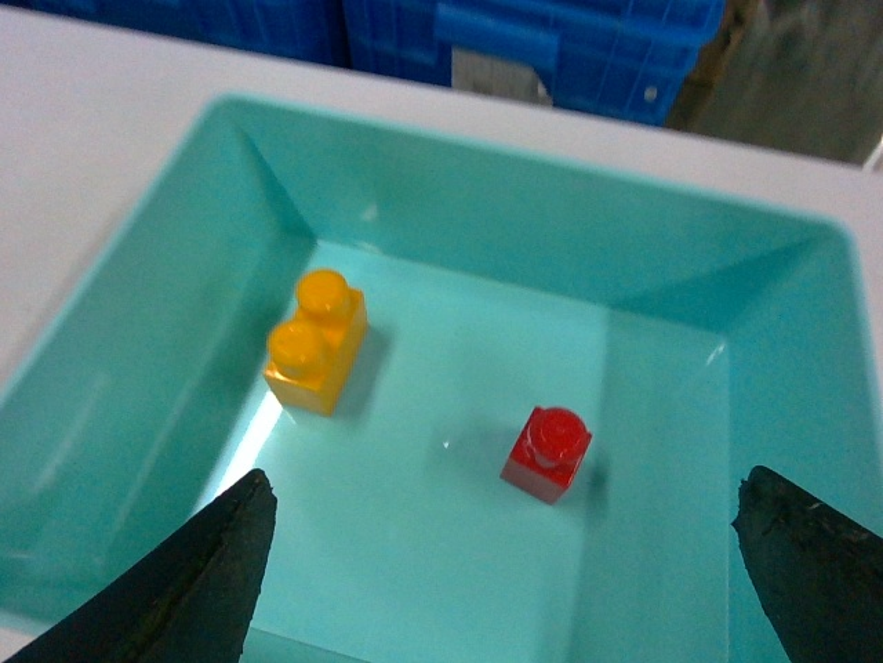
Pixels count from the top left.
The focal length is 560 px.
L/R offset to the red block from the tips? Answer: My estimate is 3.2 cm to the right.
